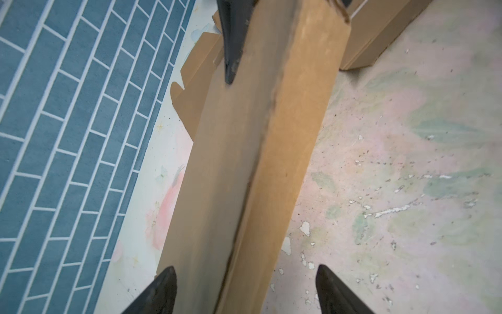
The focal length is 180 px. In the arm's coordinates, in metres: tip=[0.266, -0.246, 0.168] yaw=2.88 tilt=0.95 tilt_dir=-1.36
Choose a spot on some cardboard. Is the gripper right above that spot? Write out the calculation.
Cardboard: at (380, 17)
Where the gripper would land: (310, 253)
Gap right in the picture ≈ 0.135 m
Gap up in the picture ≈ 0.286 m
Picture right, in the arm's axes = (cos(yaw), sin(yaw)) = (cos(2.88), sin(2.88)) = (-0.966, 0.259)
Picture up, in the arm's axes = (-sin(yaw), cos(yaw)) = (-0.259, -0.966)
Move = gap right × picture right + gap up × picture up = 0.135 × (-0.966, 0.259) + 0.286 × (-0.259, -0.966) = (-0.204, -0.241) m
Target = tip + move = (0.266, -0.246) + (-0.204, -0.241) = (0.062, -0.487) m
Distance to move = √((-0.204)² + (-0.241)²) = 0.316 m
Lined up (within 0.02 m)? 0.316 ≥ 0.02, so no
